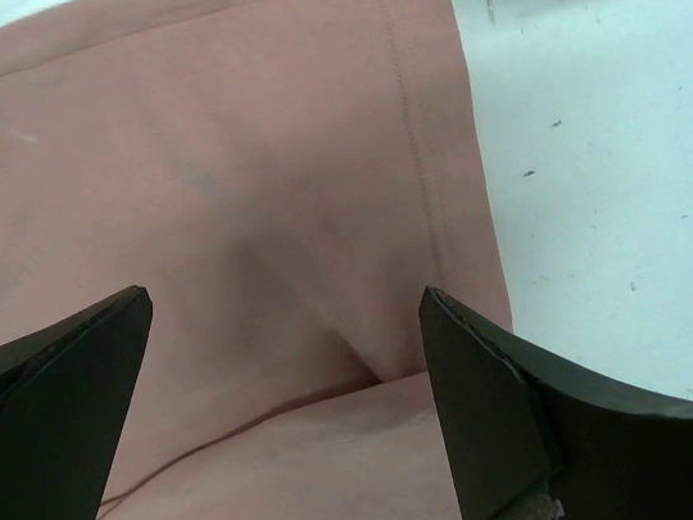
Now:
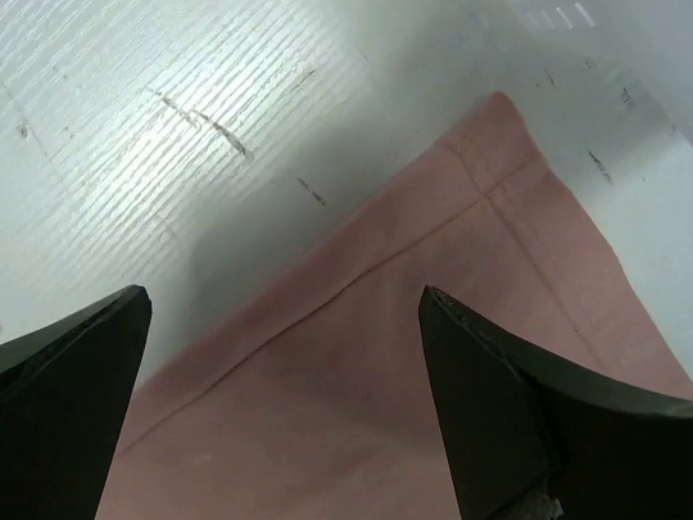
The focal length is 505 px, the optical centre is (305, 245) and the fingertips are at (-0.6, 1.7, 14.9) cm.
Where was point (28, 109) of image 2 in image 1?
out of view
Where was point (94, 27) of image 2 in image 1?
out of view
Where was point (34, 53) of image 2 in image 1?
out of view
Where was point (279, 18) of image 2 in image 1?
out of view
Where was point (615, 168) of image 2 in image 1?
[500, 9]
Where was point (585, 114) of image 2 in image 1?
out of view
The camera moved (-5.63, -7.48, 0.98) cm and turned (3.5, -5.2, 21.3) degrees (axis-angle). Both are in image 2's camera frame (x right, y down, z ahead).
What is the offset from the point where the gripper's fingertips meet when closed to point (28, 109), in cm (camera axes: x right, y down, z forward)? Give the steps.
In image 1: out of view, so can't triangulate
Depth by eye ≈ 16.6 cm
Right of the camera = (x - centre x) * depth / focal length = (28 - 305) * 16.6 / 505 = -9.1 cm
Down from the camera = (y - centre y) * depth / focal length = (109 - 245) * 16.6 / 505 = -4.5 cm
Offset = (right, down, depth) - fingertips = (-9.1, -4.5, 16.6) - (-0.6, 1.7, 14.9) = (-8.5, -6.2, 1.7) cm
Between the fingers? no
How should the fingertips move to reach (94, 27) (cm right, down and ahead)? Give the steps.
In image 1: out of view, so can't triangulate
Depth by eye ≈ 16.2 cm
Right of the camera ≈ -6.9 cm
Down from the camera ≈ -7.1 cm
Offset = (right, down, depth) - fingertips = (-6.9, -7.1, 16.2) - (-0.6, 1.7, 14.9) = (-6.3, -8.8, 1.3) cm
Between the fingers? no
